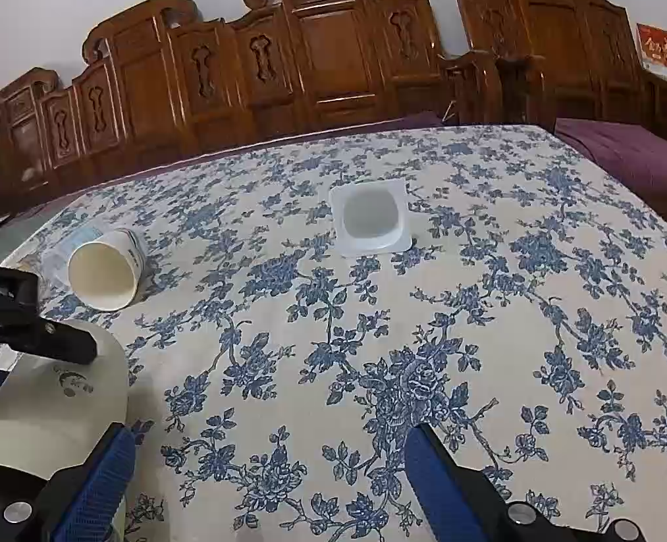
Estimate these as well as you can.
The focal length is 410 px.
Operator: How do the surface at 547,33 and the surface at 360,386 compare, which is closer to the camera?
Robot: The surface at 360,386.
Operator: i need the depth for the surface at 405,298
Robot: ~29.2 cm.
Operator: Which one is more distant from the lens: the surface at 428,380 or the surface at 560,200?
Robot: The surface at 560,200.
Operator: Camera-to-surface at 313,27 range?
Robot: ~121.3 cm.
